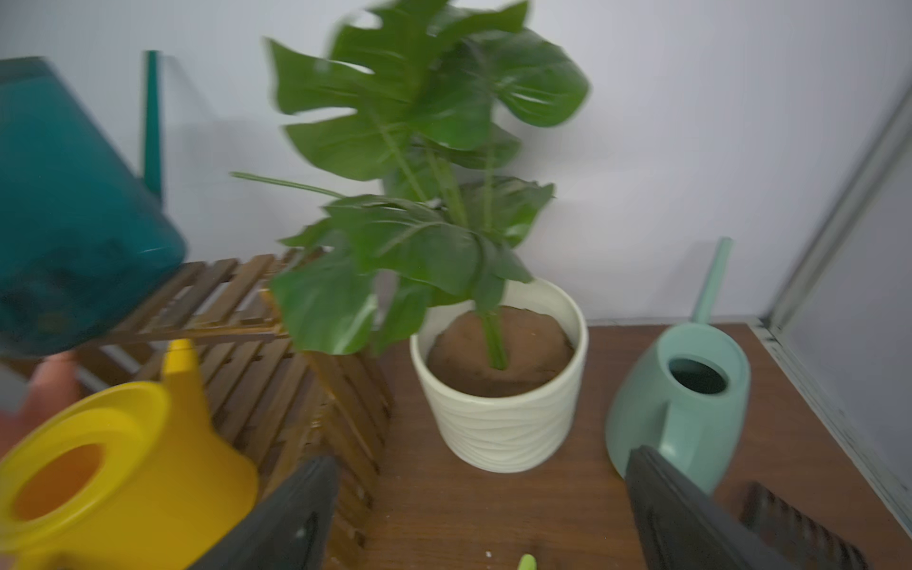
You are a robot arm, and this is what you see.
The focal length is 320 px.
Operator: What forward advance puts the fingertips level with the white plant pot @ 498,423 in centimeters?
Robot: Approx. 17.5 cm
Operator: Where is the white plant pot @ 498,423 left-right relative to the gripper fingers, and how far in centimeters?
Robot: 3.0 cm to the right
